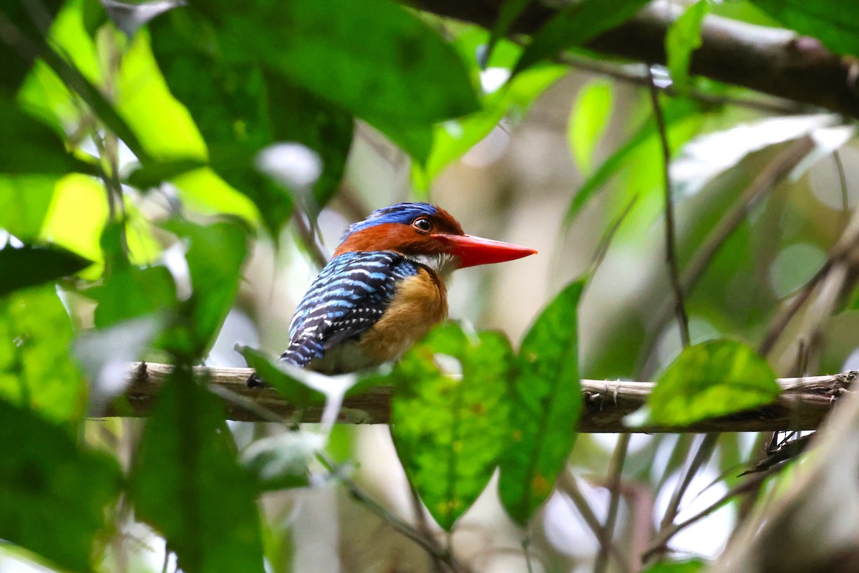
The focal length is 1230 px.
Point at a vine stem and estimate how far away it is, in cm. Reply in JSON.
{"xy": [670, 215], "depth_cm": 57.5}
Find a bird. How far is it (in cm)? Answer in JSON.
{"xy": [385, 287], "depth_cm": 69.7}
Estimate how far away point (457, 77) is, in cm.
38.1
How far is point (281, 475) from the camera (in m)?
0.366
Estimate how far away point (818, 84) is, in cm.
60.6
